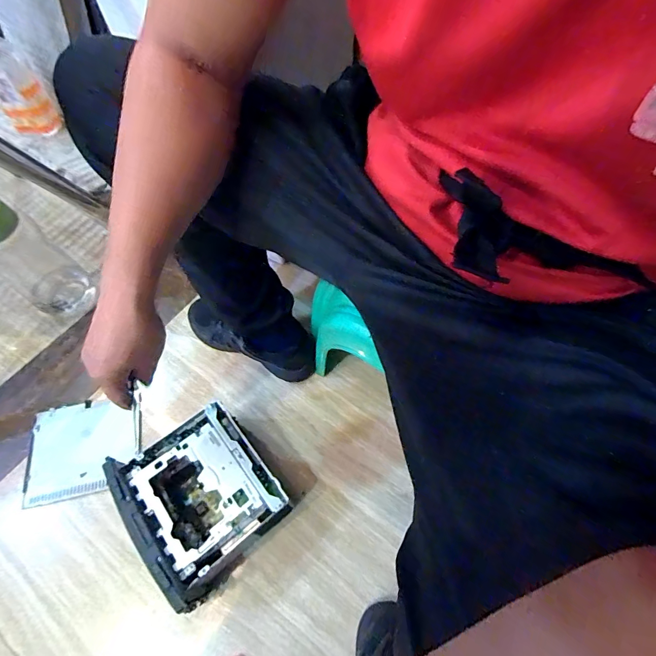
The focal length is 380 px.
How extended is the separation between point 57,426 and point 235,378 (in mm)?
309

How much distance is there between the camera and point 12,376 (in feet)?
2.31

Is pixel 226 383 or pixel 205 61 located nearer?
pixel 205 61

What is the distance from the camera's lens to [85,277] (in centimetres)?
76.9

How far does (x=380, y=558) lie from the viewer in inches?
21.90

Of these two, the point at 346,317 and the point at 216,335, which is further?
the point at 216,335

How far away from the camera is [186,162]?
0.35 meters

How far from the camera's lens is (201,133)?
0.34 metres

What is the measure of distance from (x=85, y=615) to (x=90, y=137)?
0.62m

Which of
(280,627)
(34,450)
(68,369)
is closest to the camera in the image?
(280,627)

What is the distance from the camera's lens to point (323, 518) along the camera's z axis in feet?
1.92

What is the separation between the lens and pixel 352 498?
59.5 centimetres

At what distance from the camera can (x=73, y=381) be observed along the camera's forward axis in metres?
0.70

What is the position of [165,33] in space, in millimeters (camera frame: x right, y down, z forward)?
(-126, -229, 296)

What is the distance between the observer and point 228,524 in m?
0.48

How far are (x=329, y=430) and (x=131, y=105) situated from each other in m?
0.51

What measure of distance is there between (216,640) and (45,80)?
119.1 centimetres

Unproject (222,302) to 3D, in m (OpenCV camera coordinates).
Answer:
(-0.155, -0.037, 0.561)

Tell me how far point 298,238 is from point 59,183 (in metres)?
0.59

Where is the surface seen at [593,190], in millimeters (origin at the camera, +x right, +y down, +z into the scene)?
(143, -74, 205)

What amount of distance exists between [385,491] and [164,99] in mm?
574

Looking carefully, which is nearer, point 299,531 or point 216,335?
point 299,531

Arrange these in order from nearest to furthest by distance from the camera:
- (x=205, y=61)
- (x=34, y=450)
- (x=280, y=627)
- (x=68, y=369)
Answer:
1. (x=205, y=61)
2. (x=280, y=627)
3. (x=34, y=450)
4. (x=68, y=369)
